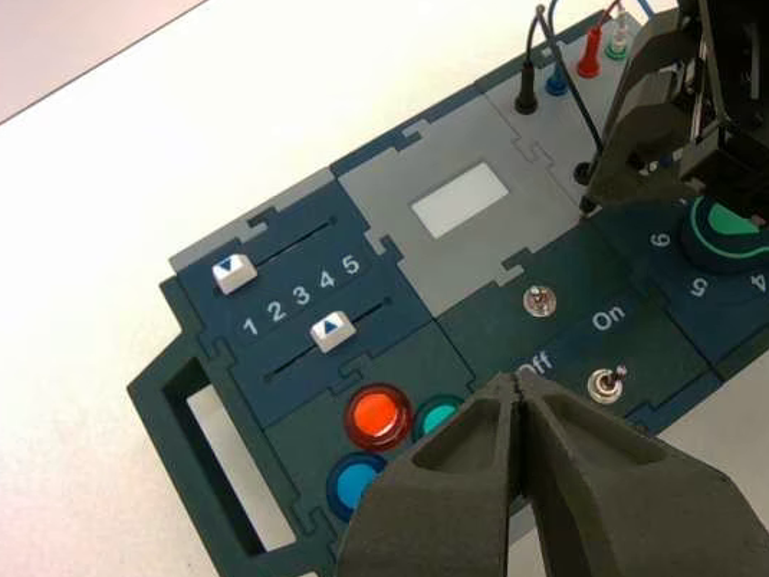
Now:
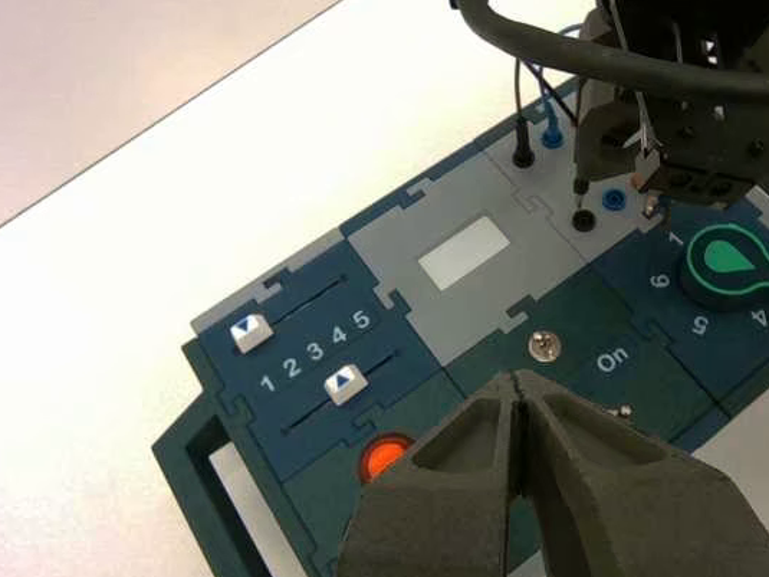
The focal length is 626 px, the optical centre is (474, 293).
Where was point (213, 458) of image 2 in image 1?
[191, 400]
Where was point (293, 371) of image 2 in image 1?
[278, 315]
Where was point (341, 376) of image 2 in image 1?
[328, 322]
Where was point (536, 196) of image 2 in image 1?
[538, 145]
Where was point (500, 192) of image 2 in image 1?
[501, 138]
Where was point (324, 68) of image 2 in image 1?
out of view
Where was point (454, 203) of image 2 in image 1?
[452, 148]
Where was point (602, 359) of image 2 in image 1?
[598, 316]
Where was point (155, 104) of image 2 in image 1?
[133, 24]
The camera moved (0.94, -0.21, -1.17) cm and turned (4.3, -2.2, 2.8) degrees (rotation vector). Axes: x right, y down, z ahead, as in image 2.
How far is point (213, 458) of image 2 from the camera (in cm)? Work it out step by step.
Match in image 1: (191, 400)
Lens distortion: small
With the camera's turn undone = (191, 400) rotated by (-4.3, 2.2, -2.8) degrees = (222, 460)
Parallax in x = 222 - 213 = 9 px, too small to triangulate
Estimated depth ≈ 34.4 cm
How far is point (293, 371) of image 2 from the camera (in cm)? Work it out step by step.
Match in image 1: (278, 315)
Lens distortion: small
With the camera's turn undone = (278, 315) rotated by (-4.3, 2.2, -2.8) degrees = (305, 371)
Parallax in x = 305 - 293 = 12 px
Pixels from centre = 305 - 474 = -169 px
Depth = (focal length × move right - pixels from centre × move ahead) / parallax = (626 × 0.94 - (-169) × (-1.17)) / 12 = (588.44 - 197.73) / 12 = 390.71 / 12 = 32.6 cm
